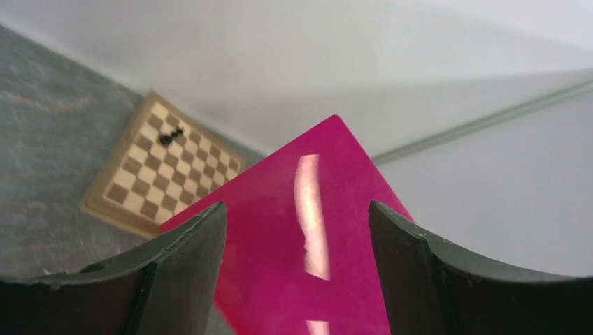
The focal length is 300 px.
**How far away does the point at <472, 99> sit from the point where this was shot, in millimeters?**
802 mm.

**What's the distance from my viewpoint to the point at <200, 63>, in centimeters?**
60.8 cm.

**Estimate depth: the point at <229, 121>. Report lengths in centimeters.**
79.1 cm.

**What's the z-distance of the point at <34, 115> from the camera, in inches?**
18.8 in.

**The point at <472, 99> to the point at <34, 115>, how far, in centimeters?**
94.3 cm.

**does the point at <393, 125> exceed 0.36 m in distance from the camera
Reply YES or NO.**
YES.

